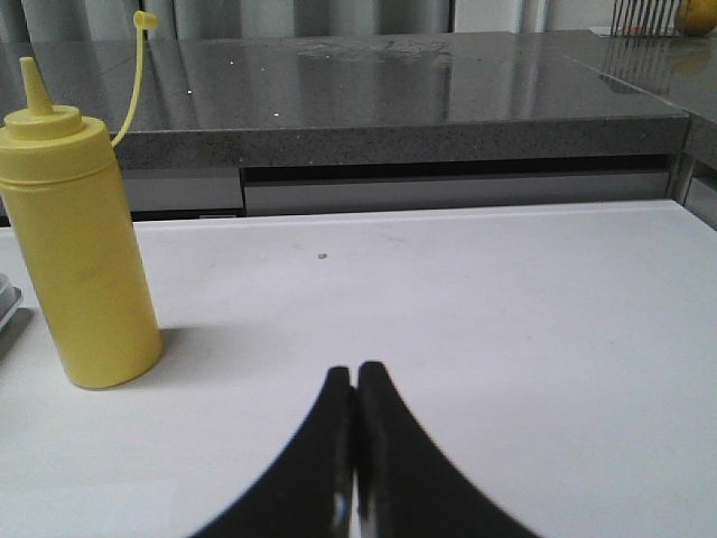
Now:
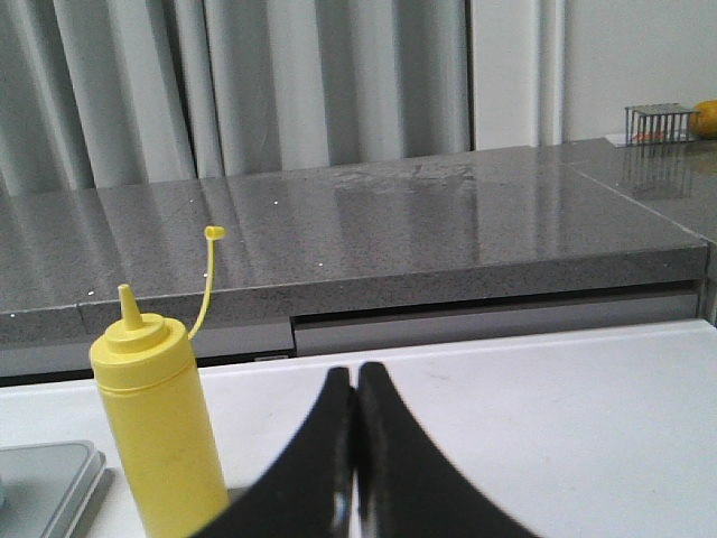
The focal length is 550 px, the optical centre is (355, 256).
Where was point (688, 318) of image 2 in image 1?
[656, 198]
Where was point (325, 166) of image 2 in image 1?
[289, 37]
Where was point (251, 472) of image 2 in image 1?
[189, 316]
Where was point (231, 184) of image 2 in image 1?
[182, 45]
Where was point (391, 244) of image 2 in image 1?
[356, 102]
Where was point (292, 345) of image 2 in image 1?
[242, 204]
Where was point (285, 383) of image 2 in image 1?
[231, 238]
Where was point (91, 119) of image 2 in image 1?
out of view
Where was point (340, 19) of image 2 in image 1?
out of view
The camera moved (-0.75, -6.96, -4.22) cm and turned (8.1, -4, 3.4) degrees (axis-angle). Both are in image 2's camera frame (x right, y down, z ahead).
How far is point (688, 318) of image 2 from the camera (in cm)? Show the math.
Same point in image 1: (656, 198)
Lens distortion: small
Corrected for the turn = (656, 198) rotated by (-8.1, 4, -3.4) degrees = (704, 256)
Parallax in y = 256 - 318 = -62 px
Pixels from centre = 256 - 256 = 0 px
Depth = (focal length · move down - pixels from centre · move ahead) / parallax = (550 · (-6.96) - 0 · (-4.22)) / (-62) = (-3828 - 0) / (-62) = -3828 / (-62) = 61.7 cm
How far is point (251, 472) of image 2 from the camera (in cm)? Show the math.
Same point in image 1: (189, 316)
Lens distortion: small
Corrected for the turn = (189, 316) rotated by (-8.1, 4, -3.4) degrees = (232, 403)
Parallax in y = 403 - 472 = -69 px
Pixels from centre = 403 - 256 = 147 px
Depth = (focal length · move down - pixels from centre · move ahead) / parallax = (550 · (-6.96) - 147 · (-4.22)) / (-69) = (-3828 - (-620.34)) / (-69) = -3207.66 / (-69) = 46.5 cm
